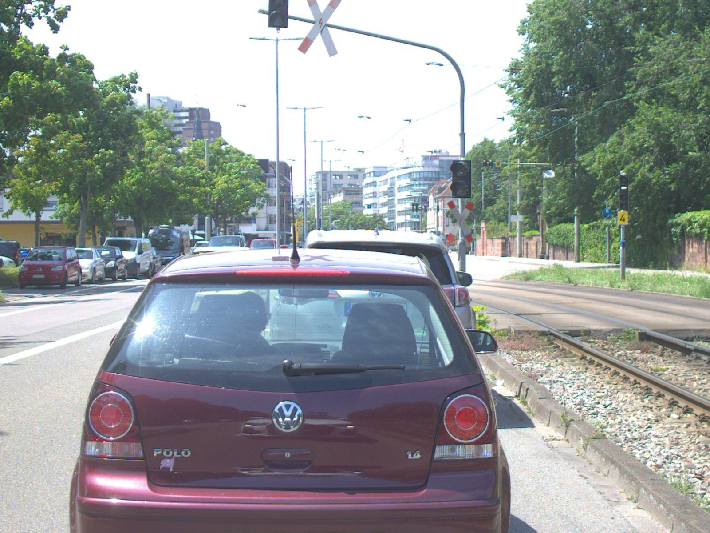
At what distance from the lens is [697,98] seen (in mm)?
69173

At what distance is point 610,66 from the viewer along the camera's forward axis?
76873 millimetres

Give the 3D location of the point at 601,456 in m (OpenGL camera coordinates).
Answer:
(1.76, -1.35, -10.86)

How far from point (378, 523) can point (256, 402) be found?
589mm

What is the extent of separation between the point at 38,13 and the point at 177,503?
48.6 m

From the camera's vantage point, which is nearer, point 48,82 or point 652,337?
point 652,337

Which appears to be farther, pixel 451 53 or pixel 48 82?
pixel 48 82

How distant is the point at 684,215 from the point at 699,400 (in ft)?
180

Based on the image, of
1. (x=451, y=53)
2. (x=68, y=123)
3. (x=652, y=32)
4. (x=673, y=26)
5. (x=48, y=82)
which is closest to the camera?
(x=451, y=53)

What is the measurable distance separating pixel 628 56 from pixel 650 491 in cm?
6725

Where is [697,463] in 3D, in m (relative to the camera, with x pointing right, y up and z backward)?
(2.39, -1.37, -10.60)

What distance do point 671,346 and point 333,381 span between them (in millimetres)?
17913

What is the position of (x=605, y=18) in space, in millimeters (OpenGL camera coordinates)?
(12366, 12165, -75185)

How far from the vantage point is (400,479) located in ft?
17.1

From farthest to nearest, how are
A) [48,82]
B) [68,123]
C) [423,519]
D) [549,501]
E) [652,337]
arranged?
1. [68,123]
2. [48,82]
3. [652,337]
4. [549,501]
5. [423,519]

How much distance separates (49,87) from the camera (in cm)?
4795

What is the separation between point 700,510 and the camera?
8204 millimetres

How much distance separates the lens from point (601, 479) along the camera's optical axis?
10.2 metres

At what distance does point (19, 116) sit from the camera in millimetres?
49703

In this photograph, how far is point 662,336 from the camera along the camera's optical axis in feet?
77.4

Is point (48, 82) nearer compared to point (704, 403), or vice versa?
point (704, 403)

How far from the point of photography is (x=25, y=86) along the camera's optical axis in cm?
4828

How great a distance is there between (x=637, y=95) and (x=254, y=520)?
237ft
